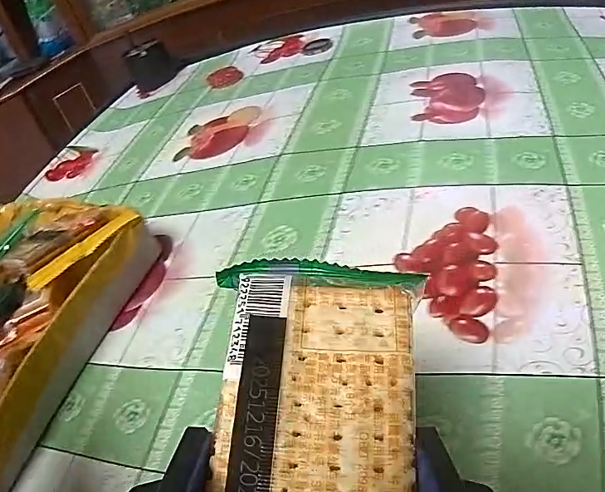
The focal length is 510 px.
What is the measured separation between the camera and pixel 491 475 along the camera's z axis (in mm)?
165

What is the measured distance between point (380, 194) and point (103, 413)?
8.07 inches

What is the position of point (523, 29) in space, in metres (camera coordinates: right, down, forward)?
(0.225, -0.230, 0.462)

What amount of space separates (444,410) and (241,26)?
1.258 metres

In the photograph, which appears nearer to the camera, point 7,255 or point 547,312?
point 547,312

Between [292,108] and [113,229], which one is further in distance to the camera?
[292,108]

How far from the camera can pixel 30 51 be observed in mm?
1380

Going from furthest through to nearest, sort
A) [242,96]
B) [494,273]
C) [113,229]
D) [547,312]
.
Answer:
[242,96]
[113,229]
[494,273]
[547,312]

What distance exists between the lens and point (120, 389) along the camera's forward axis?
0.255 m

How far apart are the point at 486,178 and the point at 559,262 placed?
82 millimetres

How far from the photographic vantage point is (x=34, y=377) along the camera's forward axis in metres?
0.240

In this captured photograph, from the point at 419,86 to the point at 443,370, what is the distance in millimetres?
285

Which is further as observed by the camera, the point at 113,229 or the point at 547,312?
the point at 113,229

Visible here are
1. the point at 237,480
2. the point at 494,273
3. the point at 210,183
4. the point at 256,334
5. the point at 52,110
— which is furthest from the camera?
the point at 52,110

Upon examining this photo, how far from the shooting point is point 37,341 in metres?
0.243

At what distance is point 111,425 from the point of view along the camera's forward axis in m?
0.238

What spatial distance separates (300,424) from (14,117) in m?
1.586

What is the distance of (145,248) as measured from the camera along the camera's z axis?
31.7cm

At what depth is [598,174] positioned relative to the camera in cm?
27.2

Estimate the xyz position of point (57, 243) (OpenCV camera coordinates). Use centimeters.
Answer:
(-14.9, -0.5, 28.6)

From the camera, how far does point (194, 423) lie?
22.5cm

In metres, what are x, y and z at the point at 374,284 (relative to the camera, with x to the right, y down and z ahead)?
(0.019, 0.010, 0.134)
